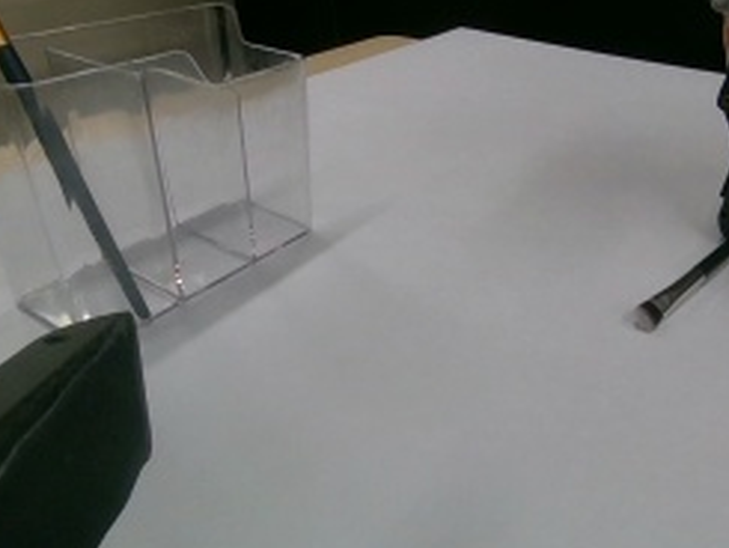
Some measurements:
A straight line from the brush near [676, 284] to the container near [197, 129] would be 21.1 cm long.
A straight line from pixel [557, 326] to pixel [385, 358] would be 7.5 cm long.
A straight line from pixel [510, 248] to pixel [563, 326] would be 6.3 cm long.
A straight line from pixel [513, 355] to pixel [182, 126] would be 15.2 cm long.
The container near [197, 129] has a depth from the camera of 24.9 cm.
Depth-wise, of pixel [548, 72] and pixel [563, 326], the nearer is pixel [563, 326].
